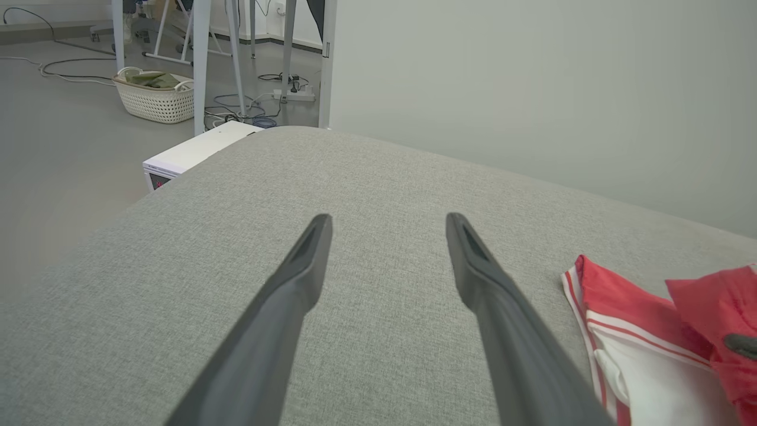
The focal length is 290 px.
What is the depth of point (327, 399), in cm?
17.8
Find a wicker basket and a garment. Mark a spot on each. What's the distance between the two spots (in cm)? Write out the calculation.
Wicker basket: pixel (155, 97), depth ≈ 110.8 cm
Garment: pixel (627, 331), depth ≈ 22.6 cm
Difference in the image plane ≈ 119.5 cm
Depth difference = 110.8 - 22.6 = 88.2 cm
Distance = sqrt(difference in the image plane^2 + depth difference^2) = sqrt(119.5^2 + 88.2^2) = 148.5 cm
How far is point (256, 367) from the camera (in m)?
0.061
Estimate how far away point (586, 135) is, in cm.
62.3
